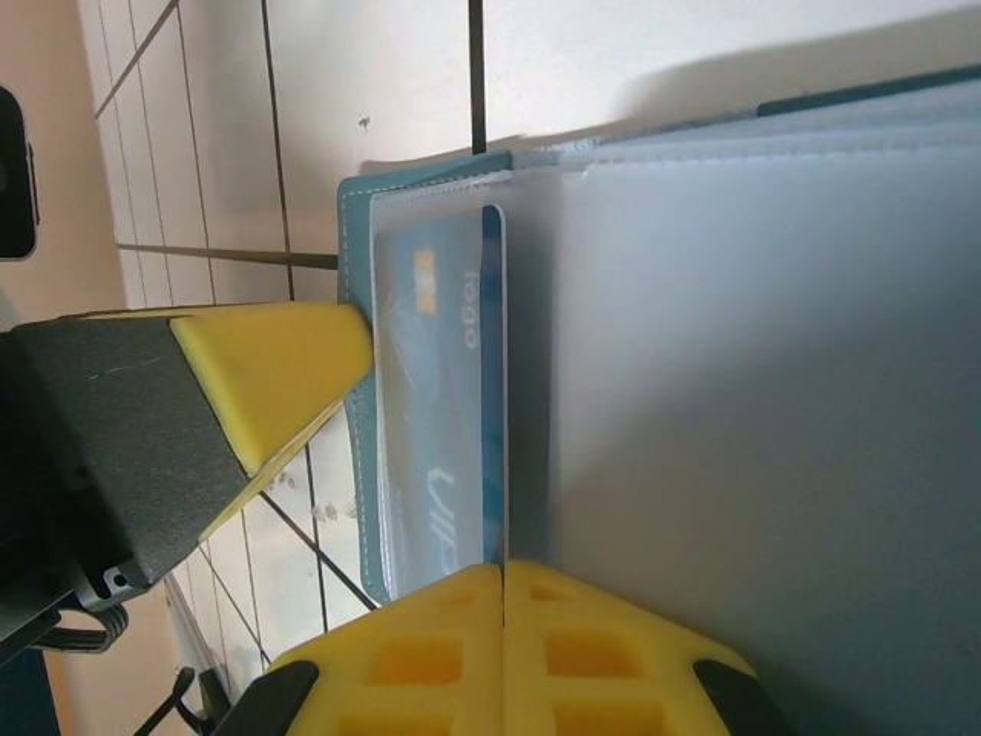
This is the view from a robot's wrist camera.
What's the straight-line gap from fingertip to the blue card at (439,399)? Answer: 36 millimeters
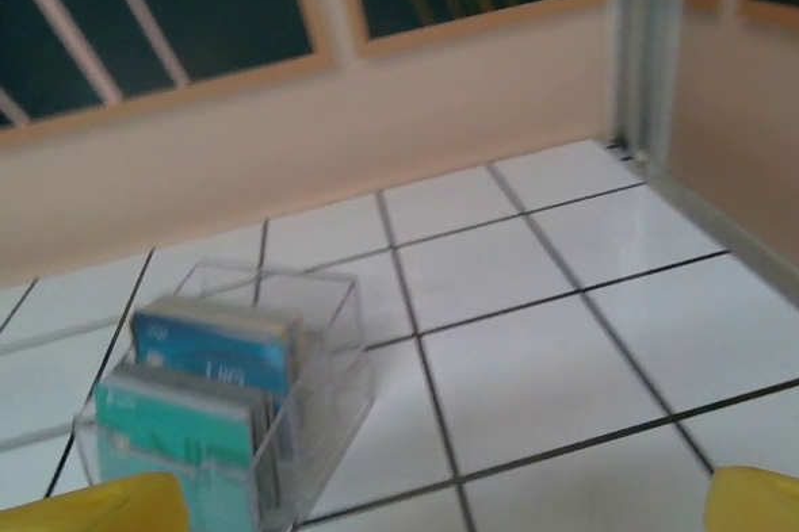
What's the straight-line gap from fingertip to the credit cards at (190,425)? Answer: 160 millimeters
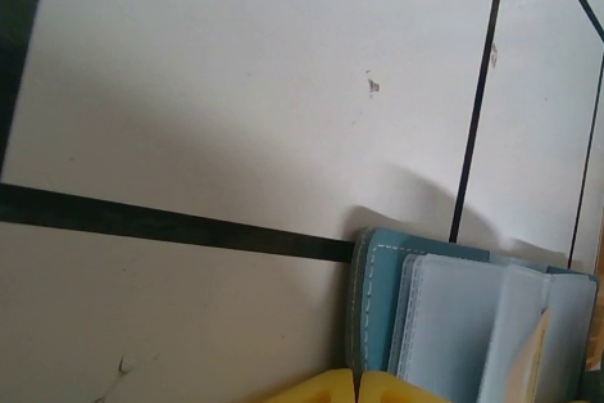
What's the straight-line gap from fingertip to the card holder at (455,321)? Answer: 31 millimeters
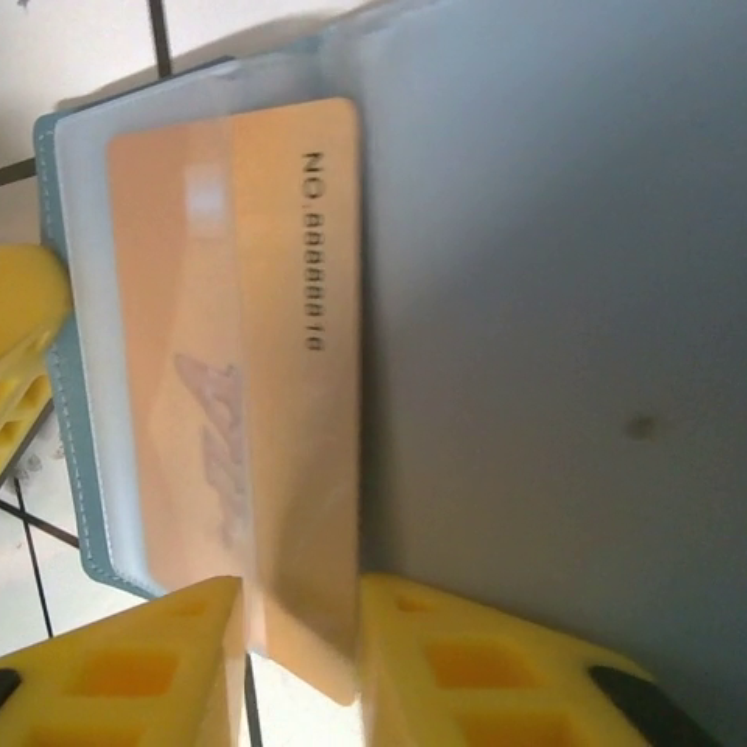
What's the straight-line gap from fingertip to the tan-orange card at (240,357)? Answer: 39 millimeters
